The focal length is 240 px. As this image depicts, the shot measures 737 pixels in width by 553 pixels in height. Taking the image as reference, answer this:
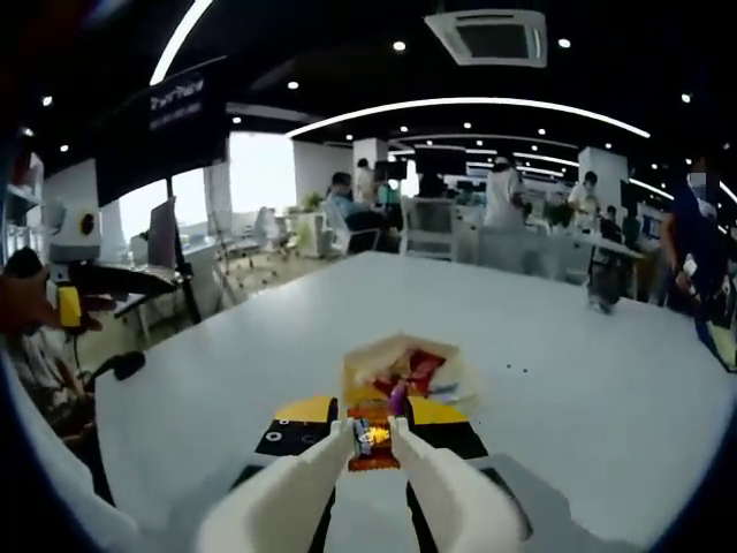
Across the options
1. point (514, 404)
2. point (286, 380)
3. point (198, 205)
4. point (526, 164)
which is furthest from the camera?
point (526, 164)

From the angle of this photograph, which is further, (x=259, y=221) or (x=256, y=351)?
(x=259, y=221)

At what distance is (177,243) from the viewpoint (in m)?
0.65

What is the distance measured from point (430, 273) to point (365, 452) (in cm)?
79.0

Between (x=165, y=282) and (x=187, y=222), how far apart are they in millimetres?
4049

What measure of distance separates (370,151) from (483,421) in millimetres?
6405

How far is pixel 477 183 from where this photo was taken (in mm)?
5067

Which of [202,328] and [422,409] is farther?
[202,328]

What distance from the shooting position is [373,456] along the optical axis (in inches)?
3.73

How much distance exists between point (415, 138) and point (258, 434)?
7123 mm

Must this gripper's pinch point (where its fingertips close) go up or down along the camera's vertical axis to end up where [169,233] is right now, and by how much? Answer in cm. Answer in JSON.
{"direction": "up", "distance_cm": 21.3}

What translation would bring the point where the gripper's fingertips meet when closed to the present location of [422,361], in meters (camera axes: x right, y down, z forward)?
(0.069, 0.068, 0.251)

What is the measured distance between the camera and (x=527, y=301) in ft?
2.01

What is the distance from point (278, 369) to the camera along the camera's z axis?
39.3cm

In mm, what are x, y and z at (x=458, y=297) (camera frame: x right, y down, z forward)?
(240, 35, 654)

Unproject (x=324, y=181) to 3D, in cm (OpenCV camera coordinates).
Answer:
(-122.5, -261.6, 568.1)

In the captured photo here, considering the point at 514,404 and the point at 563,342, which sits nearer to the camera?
the point at 514,404

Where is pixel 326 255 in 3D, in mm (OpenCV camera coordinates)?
(-767, -499, 3974)

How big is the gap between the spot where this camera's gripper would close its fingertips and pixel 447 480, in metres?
0.09

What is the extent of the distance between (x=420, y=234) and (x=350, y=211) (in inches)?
29.07

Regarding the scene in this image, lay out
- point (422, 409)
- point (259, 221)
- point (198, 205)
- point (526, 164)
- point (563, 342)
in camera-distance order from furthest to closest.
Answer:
point (526, 164) → point (198, 205) → point (259, 221) → point (563, 342) → point (422, 409)

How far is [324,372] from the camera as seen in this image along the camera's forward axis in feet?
1.27

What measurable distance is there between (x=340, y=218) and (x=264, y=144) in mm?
3732

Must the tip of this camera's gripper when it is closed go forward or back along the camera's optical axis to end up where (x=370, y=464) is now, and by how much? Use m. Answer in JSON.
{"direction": "back", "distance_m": 0.036}

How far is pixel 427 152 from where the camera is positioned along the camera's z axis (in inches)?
96.06

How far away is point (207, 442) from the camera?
22.4cm

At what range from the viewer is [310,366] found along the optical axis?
0.40m
